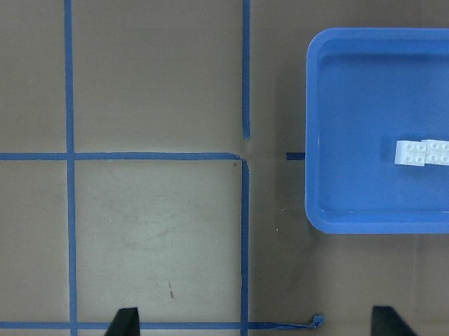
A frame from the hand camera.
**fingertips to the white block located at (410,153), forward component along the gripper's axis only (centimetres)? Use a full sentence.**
Depth-wise, along the approach, the white block located at (410,153) lies in front of the fingers by 35.0 centimetres.

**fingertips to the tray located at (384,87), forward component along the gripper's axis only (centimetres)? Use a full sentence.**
Depth-wise, along the approach, the tray located at (384,87) lies in front of the fingers by 37.3 centimetres.

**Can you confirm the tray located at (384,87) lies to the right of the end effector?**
yes

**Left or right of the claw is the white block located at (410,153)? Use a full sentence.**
To center on the white block located at (410,153), the arm must translate right.

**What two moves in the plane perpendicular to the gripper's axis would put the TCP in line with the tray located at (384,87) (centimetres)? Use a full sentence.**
The in-plane displacement from the gripper axis to the tray located at (384,87) amounts to 19.7 centimetres right and 13.6 centimetres up.

